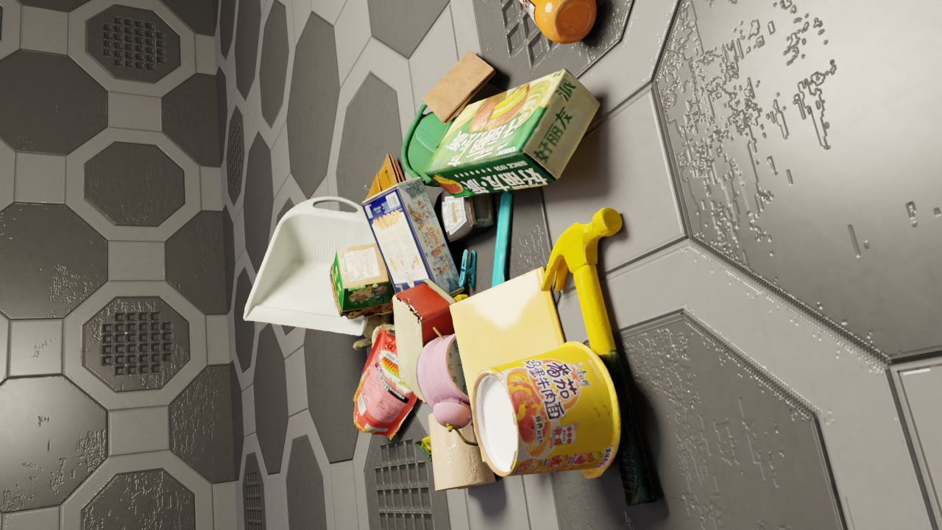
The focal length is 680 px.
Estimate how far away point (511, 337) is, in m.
0.824
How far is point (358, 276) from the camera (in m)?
1.137
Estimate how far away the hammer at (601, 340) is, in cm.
71.4
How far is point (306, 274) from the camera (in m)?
1.202
